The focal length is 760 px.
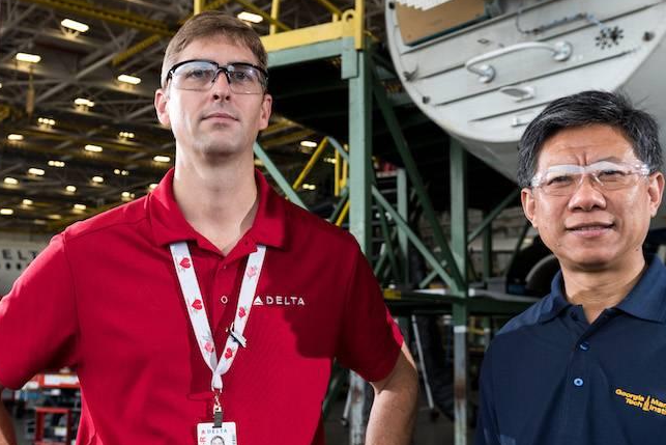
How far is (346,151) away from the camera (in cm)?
817

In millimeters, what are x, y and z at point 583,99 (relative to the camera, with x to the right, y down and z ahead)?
(548, -270, 1713)

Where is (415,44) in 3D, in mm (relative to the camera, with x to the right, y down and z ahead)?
(547, -1185, 5152)

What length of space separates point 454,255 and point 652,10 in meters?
3.59

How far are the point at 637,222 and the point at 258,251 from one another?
86 centimetres

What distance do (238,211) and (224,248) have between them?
4.0 inches

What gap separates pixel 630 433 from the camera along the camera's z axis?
60.6 inches

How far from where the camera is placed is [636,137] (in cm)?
167

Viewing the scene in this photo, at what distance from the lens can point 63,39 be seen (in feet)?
69.8

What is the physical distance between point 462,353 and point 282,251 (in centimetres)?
535

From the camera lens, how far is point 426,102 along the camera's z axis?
5.09m

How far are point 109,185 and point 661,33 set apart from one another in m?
34.0

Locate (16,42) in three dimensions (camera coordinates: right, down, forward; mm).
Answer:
(-8928, -5069, 21167)

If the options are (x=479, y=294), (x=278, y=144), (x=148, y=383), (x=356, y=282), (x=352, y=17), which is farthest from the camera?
(x=278, y=144)

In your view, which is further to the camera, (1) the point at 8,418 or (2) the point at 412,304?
(2) the point at 412,304

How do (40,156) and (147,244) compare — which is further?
(40,156)

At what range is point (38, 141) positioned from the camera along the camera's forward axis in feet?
93.2

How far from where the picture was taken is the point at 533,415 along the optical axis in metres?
1.68

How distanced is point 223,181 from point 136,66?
22366mm

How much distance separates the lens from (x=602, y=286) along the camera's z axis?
169cm

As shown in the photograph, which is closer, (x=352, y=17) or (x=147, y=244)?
(x=147, y=244)

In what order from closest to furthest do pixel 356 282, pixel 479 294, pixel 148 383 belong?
pixel 148 383
pixel 356 282
pixel 479 294

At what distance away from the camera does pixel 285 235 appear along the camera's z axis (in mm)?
1920
